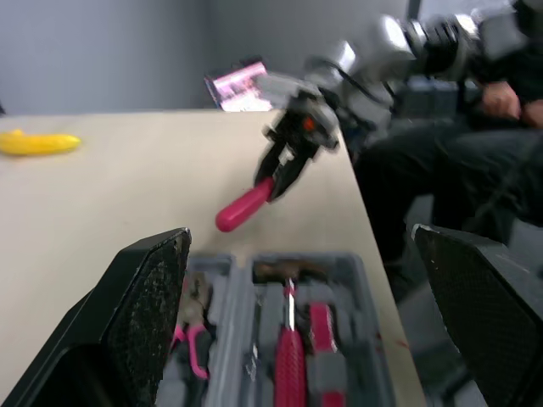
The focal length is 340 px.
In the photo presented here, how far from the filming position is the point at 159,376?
74 mm

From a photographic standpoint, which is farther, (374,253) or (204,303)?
(374,253)

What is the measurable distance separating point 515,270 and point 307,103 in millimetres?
281

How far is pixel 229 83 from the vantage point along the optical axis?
0.994m

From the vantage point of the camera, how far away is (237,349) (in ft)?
0.851

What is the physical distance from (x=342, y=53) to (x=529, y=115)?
76.9 centimetres

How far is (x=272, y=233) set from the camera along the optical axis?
39.4cm

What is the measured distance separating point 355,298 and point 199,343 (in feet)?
0.464

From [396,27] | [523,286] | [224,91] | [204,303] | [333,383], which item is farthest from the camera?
[224,91]

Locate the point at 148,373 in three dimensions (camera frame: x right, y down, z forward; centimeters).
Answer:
(-2.6, 3.5, 6.9)

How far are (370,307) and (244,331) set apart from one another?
0.363 ft

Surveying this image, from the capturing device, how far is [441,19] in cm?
36.2

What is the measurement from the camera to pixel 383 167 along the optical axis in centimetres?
91.6

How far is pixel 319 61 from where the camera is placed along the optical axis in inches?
13.87

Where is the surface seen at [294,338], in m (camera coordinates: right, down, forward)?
(0.018, 0.106, 0.265)

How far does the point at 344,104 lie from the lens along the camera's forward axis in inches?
14.46

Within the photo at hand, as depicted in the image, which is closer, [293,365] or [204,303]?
[293,365]
